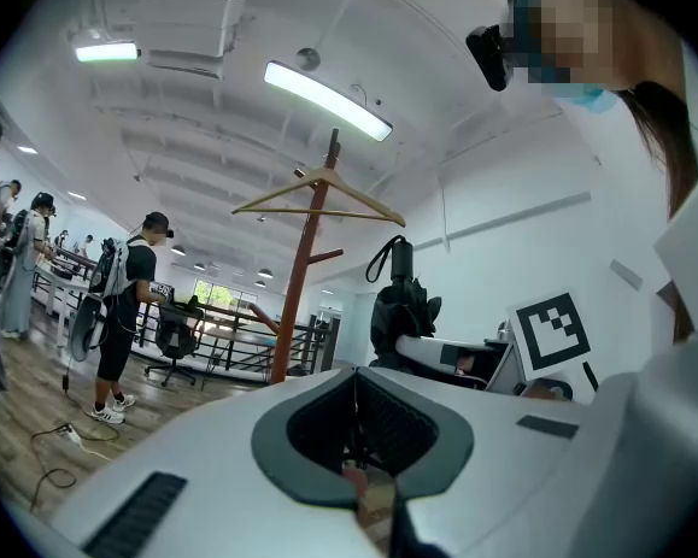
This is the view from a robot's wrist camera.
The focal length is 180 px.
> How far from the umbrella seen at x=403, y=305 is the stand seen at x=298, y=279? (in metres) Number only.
0.26
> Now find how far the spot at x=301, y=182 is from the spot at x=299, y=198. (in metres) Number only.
3.39
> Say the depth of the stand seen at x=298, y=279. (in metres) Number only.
0.40
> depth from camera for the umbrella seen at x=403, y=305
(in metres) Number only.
0.21
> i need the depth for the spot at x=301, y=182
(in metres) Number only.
0.44
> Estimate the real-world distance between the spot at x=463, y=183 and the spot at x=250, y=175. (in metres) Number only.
3.46
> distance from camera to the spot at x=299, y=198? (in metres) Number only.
3.42
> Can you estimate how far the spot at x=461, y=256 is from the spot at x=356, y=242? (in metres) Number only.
1.95
